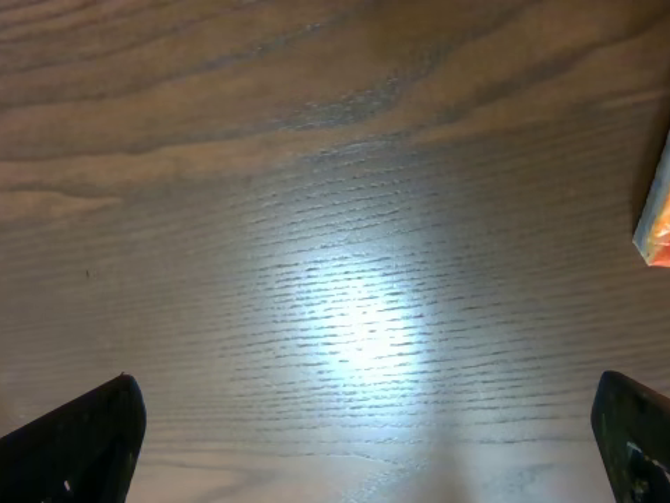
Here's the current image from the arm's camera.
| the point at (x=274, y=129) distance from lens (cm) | 19.5 |
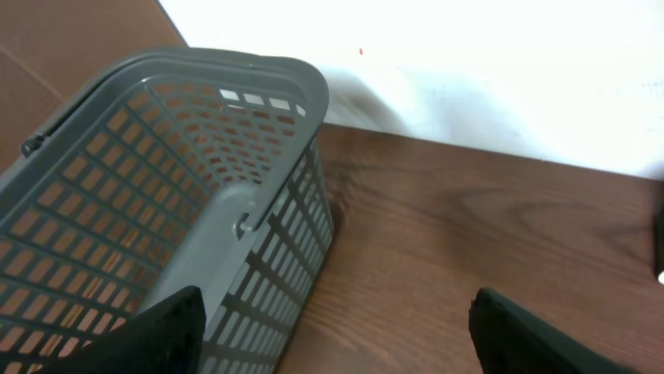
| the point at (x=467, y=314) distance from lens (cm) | 42.8 |
